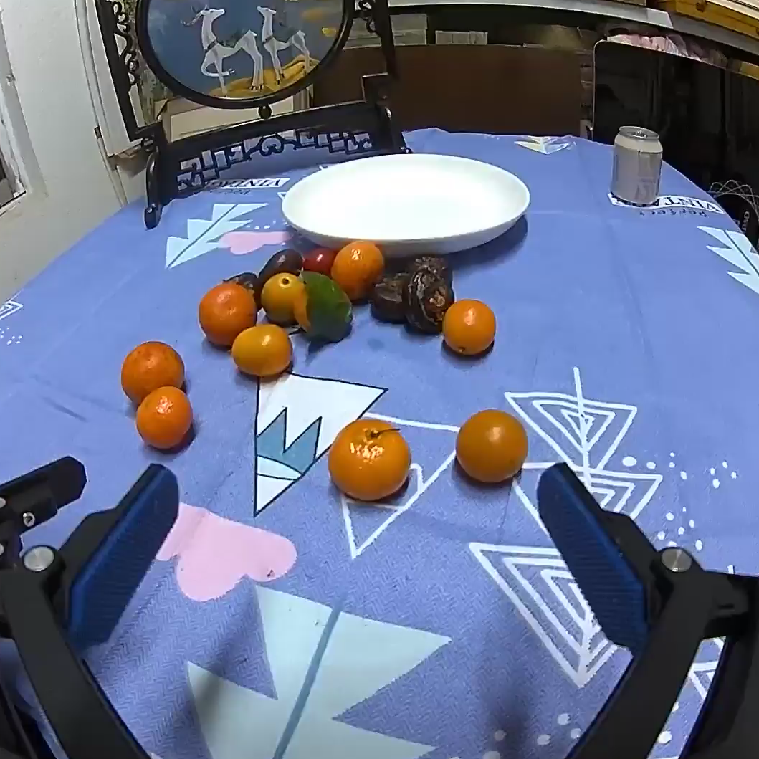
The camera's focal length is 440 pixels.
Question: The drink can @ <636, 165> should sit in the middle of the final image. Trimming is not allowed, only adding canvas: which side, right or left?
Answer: right

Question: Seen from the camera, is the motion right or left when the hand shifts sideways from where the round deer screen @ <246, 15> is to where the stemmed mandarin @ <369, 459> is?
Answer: right

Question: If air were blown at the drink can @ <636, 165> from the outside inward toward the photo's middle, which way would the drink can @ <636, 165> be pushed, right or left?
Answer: left

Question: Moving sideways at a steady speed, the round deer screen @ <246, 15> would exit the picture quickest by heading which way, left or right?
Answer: left

